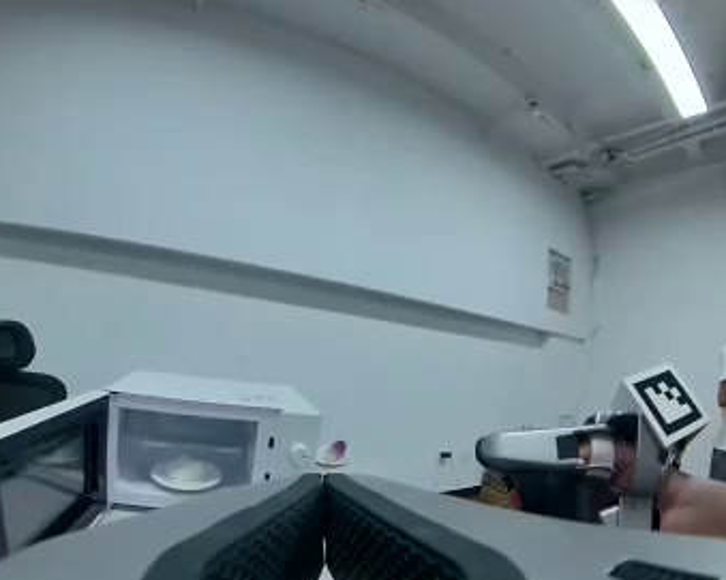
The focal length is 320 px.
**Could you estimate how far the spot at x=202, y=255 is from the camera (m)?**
1.46 meters

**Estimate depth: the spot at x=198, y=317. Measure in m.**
1.54 meters

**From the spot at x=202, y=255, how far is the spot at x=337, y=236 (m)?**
0.73 meters

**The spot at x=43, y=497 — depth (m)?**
0.26 meters

